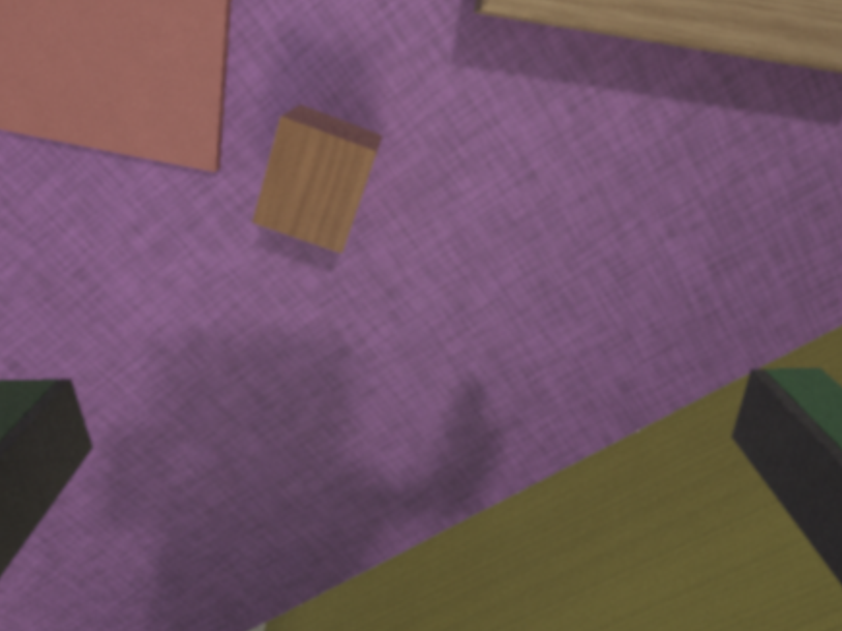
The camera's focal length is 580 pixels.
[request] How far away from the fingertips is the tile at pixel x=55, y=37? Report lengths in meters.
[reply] It's 0.163 m.
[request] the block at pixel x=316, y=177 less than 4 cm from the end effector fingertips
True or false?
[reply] False
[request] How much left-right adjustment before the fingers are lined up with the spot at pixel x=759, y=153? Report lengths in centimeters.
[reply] Roughly 11.3 cm to the right for the spot at pixel x=759, y=153.
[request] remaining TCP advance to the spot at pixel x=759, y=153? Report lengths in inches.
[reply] Around 4.7 in to go.
